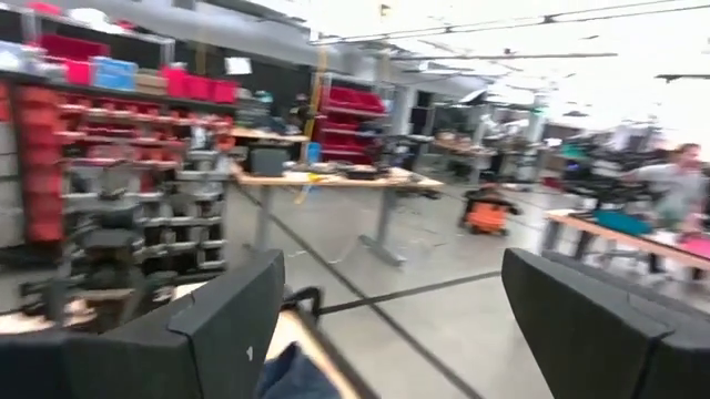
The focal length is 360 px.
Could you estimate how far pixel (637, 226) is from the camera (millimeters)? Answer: 2177
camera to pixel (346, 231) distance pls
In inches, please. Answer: 151.5
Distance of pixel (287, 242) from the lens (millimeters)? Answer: 3371
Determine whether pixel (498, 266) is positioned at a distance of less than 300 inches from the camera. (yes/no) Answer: Yes.
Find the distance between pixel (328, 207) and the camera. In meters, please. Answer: 4.566
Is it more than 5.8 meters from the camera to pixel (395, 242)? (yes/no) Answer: No.
